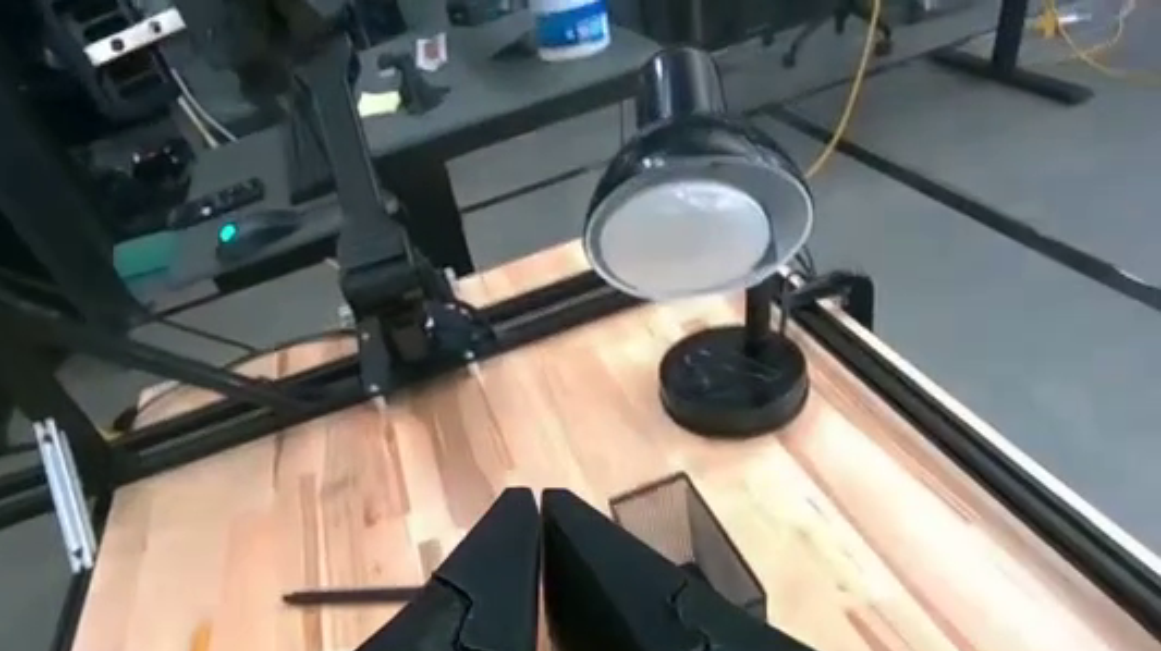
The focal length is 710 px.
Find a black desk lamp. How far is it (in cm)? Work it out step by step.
Pixel: (700, 214)
Endpoints: (584, 239), (802, 245)
Apparent size = √((802 − 584)² + (245 − 239)²) = 218 px
True size ≈ 12.2 cm
Depth = focal length × true size ÷ apparent size = 710 × 12.2 ÷ 218 = 39.7 cm
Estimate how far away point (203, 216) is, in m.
1.156
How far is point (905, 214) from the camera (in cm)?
211.1
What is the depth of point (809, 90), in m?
2.932
